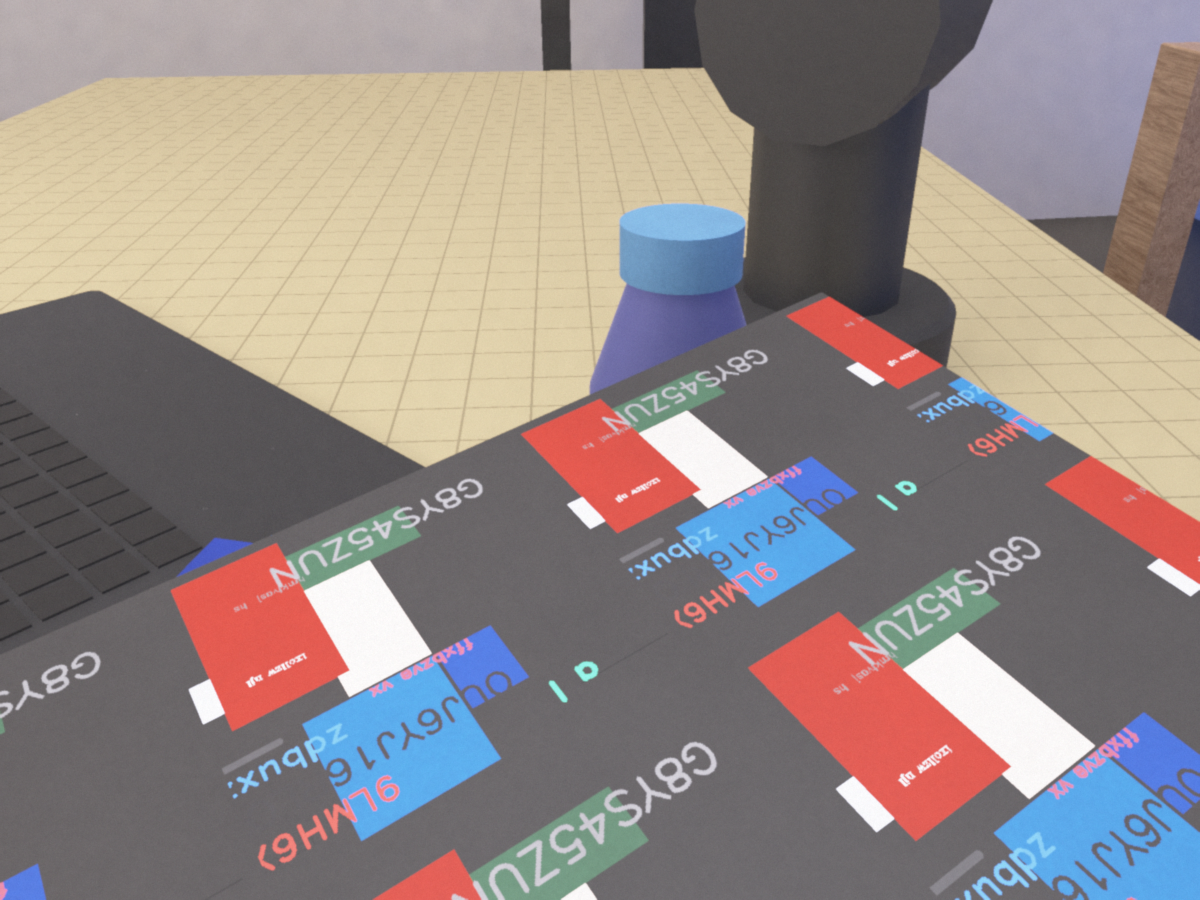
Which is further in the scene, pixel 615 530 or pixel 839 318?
pixel 839 318

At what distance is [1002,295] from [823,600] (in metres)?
0.508

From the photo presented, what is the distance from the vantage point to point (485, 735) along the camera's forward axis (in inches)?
4.74

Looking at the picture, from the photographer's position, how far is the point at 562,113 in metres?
1.071

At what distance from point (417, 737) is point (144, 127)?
3.543ft

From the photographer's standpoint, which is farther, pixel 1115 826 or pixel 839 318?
pixel 839 318

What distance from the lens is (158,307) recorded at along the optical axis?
58.0 cm

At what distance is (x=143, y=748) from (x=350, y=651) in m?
0.027

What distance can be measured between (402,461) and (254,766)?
11.14 inches

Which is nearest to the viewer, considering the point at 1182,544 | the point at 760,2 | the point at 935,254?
the point at 1182,544

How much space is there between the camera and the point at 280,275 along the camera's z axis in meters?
0.627

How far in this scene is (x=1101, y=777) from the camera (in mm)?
112

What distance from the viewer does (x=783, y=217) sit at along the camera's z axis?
44.9 cm

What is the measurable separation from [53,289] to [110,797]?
1.913ft

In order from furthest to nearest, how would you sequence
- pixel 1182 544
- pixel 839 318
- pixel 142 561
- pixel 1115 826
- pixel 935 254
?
pixel 935 254
pixel 142 561
pixel 839 318
pixel 1182 544
pixel 1115 826

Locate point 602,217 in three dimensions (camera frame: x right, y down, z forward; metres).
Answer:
(0.002, -0.172, 0.731)

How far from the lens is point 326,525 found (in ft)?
0.489

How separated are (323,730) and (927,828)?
72 mm

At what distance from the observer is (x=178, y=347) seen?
0.499 metres

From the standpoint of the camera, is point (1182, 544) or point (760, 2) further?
point (760, 2)

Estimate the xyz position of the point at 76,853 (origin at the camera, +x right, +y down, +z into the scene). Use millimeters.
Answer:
(-59, 45, 111)

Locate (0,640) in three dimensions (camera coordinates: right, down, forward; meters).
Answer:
(-0.184, 0.059, 0.303)

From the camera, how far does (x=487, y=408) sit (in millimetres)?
463
